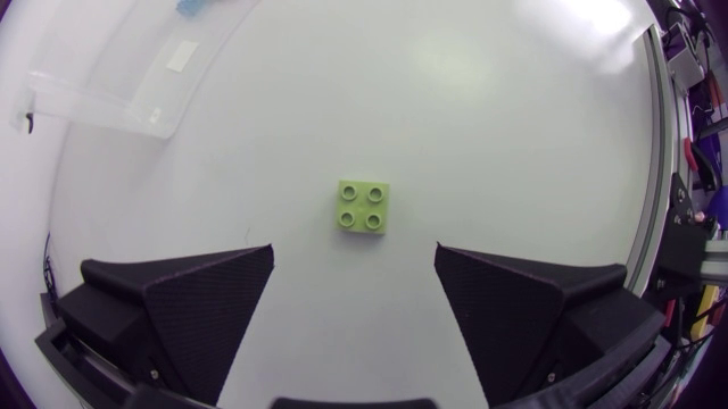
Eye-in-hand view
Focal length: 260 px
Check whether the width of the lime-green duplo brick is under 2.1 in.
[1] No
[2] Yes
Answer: 2
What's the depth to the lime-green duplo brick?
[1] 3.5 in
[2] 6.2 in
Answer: 2
